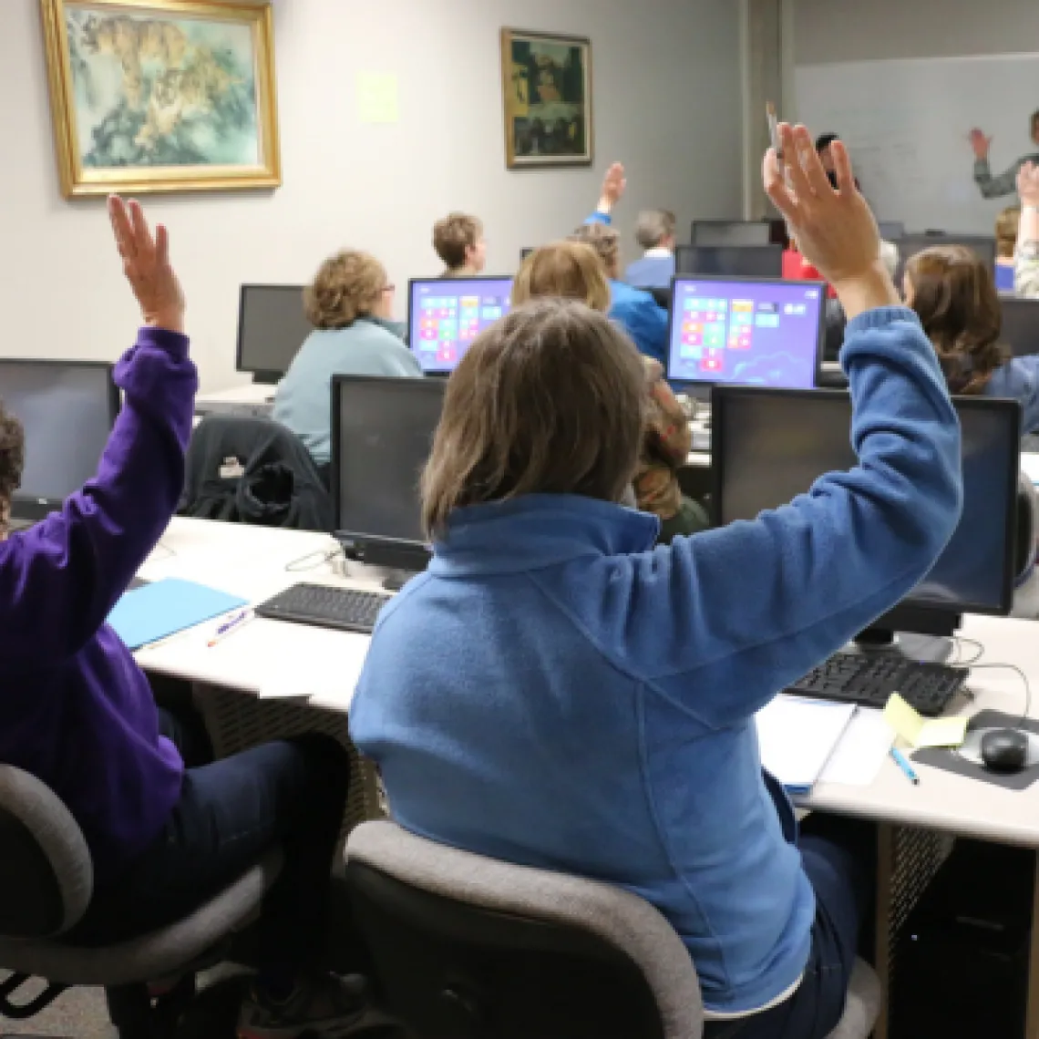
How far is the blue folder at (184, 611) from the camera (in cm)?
260.4
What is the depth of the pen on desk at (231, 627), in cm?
252.7
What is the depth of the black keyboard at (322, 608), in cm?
255.1
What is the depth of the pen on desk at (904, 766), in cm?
182.4
